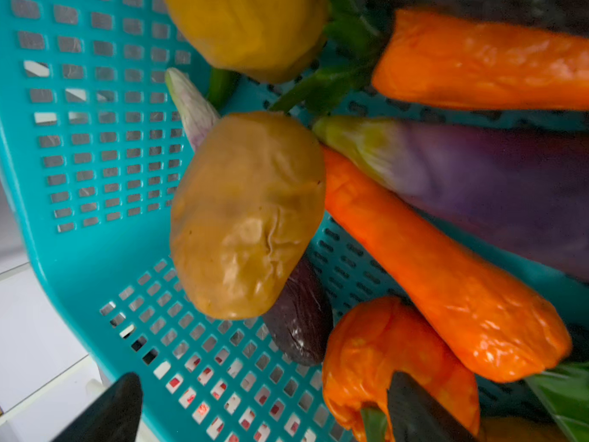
[INFO] depth to the orange pepper at (382, 355): 123 millimetres
[INFO] the tan potato at (245, 216) observed depth: 104 millimetres
[INFO] camera proximity the surface at (8, 300) vs the surface at (531, 59): The surface at (531, 59)
[INFO] shallower of the surface at (350, 177) and the surface at (403, 50): The surface at (403, 50)
[INFO] the surface at (190, 225) camera distance: 112 millimetres
[INFO] the surface at (134, 347) vs the surface at (463, 177) farther: The surface at (134, 347)
